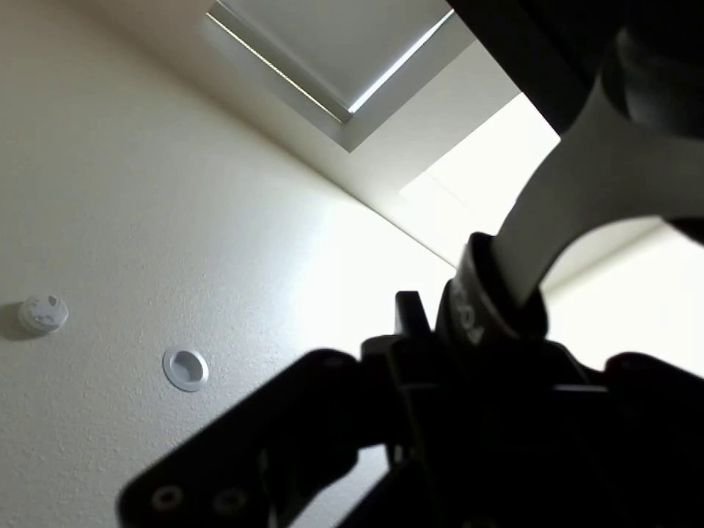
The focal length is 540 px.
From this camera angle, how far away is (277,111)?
3.458 meters

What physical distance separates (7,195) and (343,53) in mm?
2308

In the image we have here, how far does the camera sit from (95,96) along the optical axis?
2.506 metres

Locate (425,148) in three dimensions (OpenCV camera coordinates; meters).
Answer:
(0.506, -0.795, 3.702)

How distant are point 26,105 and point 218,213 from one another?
902 millimetres

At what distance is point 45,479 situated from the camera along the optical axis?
139.8 centimetres

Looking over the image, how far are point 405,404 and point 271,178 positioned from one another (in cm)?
328.7

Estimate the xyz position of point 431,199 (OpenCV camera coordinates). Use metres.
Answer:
(0.618, -0.505, 4.183)

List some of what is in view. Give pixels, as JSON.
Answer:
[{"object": "pale yoke", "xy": [587, 177]}]

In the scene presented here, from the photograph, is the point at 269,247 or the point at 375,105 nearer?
the point at 269,247

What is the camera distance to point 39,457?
141.6cm

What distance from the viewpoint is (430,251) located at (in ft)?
14.821

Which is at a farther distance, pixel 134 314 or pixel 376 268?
pixel 376 268

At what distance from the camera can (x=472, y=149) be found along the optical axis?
12.591 feet

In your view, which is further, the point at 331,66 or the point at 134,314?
the point at 331,66

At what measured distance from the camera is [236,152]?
10.427 ft

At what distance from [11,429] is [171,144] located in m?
1.688

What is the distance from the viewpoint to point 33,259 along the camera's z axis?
1.762 metres
